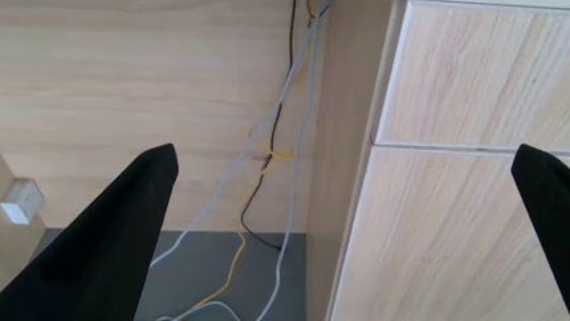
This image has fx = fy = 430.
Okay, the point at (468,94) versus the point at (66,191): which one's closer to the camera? The point at (468,94)
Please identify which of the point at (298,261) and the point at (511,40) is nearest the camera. The point at (511,40)
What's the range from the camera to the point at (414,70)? Around 29.2cm
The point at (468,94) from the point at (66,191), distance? Around 112.3cm
